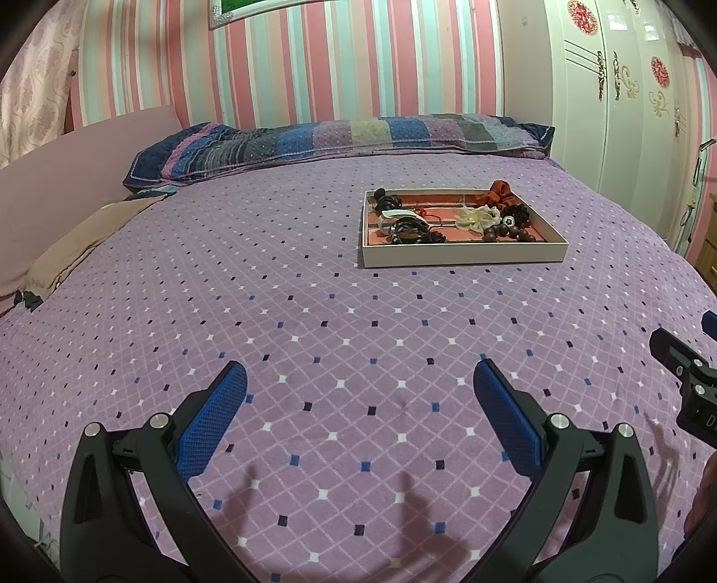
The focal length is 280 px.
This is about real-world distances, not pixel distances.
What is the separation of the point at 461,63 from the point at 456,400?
189.5cm

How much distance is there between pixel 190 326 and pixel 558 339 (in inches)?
16.93

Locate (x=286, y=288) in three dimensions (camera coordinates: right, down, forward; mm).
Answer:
(-94, 3, 354)

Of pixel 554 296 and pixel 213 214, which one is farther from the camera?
pixel 213 214

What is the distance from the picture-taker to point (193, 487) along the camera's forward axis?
14.3cm

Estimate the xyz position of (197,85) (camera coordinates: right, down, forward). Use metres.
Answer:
(-1.128, -1.411, 1.316)

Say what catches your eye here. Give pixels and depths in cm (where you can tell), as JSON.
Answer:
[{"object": "white band", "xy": [395, 215]}, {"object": "brown bead bracelet", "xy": [508, 233]}, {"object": "shallow white tray", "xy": [461, 258], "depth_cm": 36.8}, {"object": "patchwork pillow", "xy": [340, 139], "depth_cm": 104.0}, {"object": "pink headboard", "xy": [67, 170]}, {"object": "tan cloth", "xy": [80, 233]}]

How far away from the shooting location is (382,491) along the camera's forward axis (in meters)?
0.151

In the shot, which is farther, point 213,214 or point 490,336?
point 213,214

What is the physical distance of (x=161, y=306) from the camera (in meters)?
0.338

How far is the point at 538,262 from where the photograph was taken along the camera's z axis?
36.3 centimetres

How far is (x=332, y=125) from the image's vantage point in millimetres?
1080

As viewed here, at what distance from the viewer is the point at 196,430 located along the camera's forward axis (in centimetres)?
6.2

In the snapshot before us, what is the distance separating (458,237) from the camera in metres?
0.435

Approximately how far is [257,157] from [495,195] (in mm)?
997

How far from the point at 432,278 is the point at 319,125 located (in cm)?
114.6

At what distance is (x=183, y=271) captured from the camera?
420mm

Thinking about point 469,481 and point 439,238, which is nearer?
point 469,481
